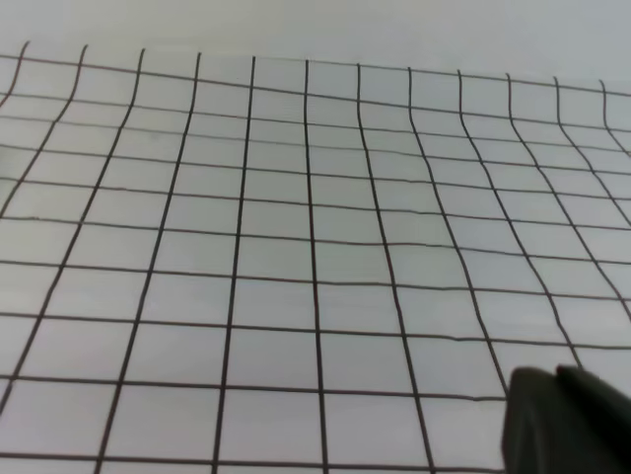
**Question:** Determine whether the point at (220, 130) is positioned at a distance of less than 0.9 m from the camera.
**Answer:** yes

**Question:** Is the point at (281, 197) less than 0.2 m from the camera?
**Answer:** no

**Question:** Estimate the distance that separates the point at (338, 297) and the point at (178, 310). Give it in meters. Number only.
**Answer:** 0.094

